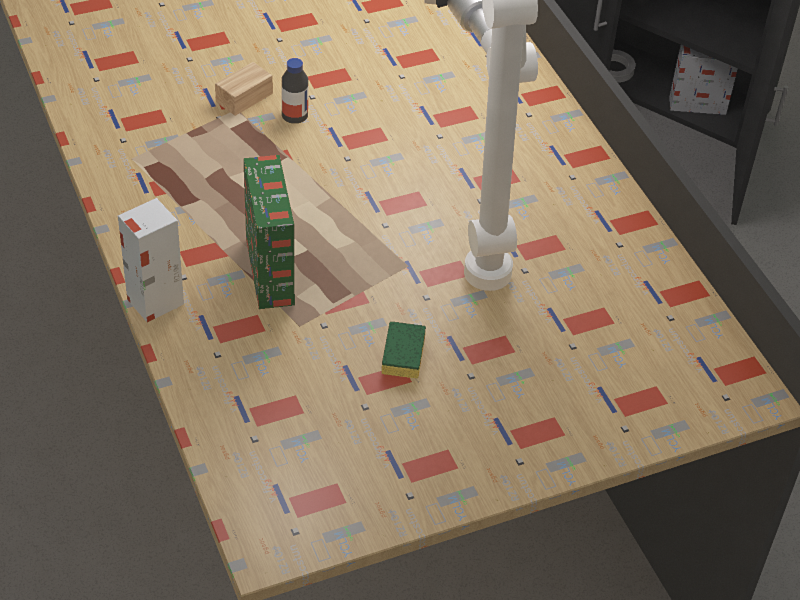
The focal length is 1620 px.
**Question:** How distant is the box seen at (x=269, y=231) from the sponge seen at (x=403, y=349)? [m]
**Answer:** 0.29 metres

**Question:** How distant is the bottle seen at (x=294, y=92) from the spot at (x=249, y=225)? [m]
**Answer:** 0.38 metres

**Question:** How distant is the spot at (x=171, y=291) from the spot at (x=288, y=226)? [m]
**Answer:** 0.24 metres

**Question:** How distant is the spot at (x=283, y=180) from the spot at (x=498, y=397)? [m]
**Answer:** 0.51 metres

